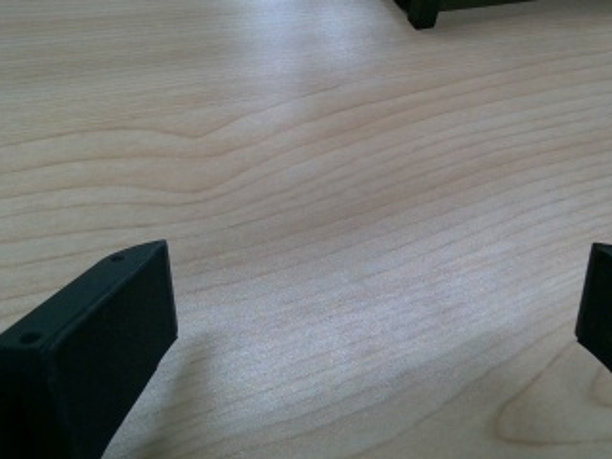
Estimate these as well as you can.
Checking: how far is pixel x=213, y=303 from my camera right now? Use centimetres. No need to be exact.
Somewhere near 11 cm.

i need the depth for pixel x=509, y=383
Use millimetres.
101 mm, roughly.

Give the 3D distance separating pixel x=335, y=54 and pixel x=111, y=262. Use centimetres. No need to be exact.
Just about 14 cm.

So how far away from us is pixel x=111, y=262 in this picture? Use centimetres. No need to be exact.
Around 8 cm.

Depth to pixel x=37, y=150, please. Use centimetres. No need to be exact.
It's 15 cm away.

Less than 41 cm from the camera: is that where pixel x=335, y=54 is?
Yes.

